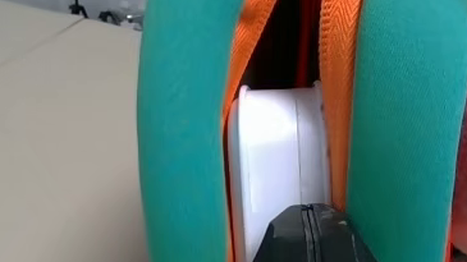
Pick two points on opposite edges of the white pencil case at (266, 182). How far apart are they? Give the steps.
True size ~ 2.4 cm
Edge pixels: (231, 185), (328, 178)
Size in pixels = sqrt((328 - 231)**2 + (185 - 178)**2) = 97 px
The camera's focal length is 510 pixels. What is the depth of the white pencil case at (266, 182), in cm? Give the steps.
Distance = focal length * true size / size in pixels = 510 * 2.4 / 97 = 12.6 cm
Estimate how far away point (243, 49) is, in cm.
12.4
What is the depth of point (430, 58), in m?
0.109
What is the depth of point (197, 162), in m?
0.125
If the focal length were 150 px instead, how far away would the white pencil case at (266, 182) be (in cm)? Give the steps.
Distance = focal length * true size / size in pixels = 150 * 2.4 / 97 = 3.7 cm
